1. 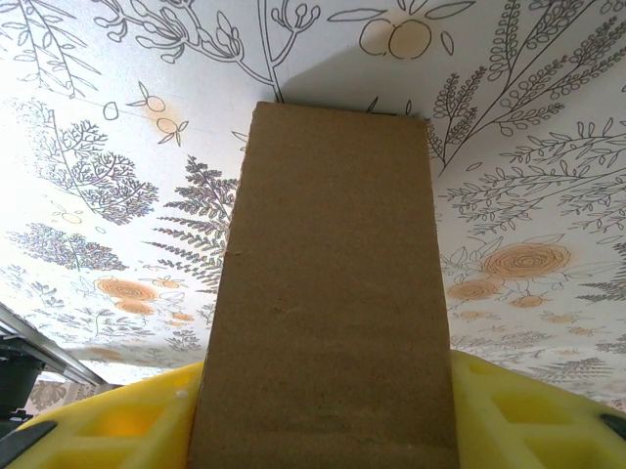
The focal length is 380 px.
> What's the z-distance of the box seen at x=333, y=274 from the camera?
approximately 8.5 cm
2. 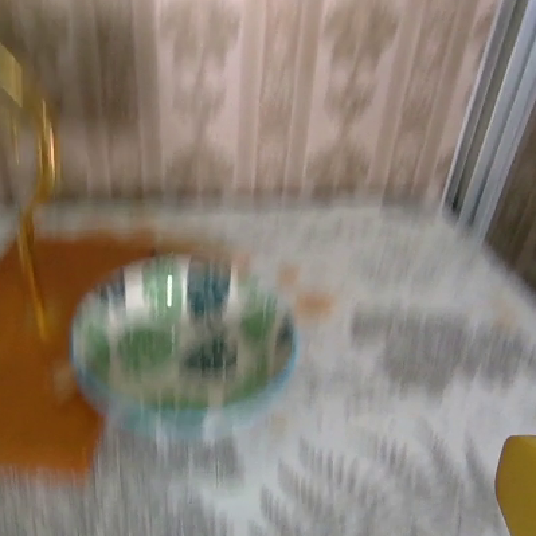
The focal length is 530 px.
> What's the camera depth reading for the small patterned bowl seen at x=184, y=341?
approximately 33.7 cm
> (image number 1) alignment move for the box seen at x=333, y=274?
right by 0.2 cm, up by 2.7 cm
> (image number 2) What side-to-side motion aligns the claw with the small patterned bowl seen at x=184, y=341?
left by 2.9 cm
